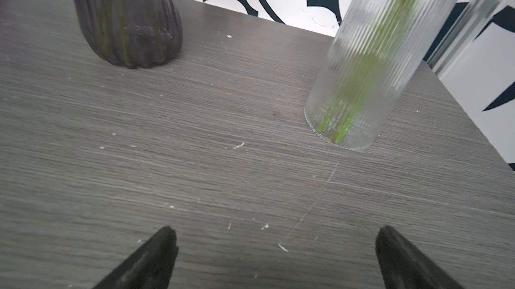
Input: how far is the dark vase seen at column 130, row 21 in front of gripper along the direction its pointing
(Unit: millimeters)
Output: Roughly 161 mm.
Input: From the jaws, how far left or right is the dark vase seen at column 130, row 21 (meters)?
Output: Left 0.154 m.
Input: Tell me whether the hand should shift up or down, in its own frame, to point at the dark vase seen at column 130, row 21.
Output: Up.
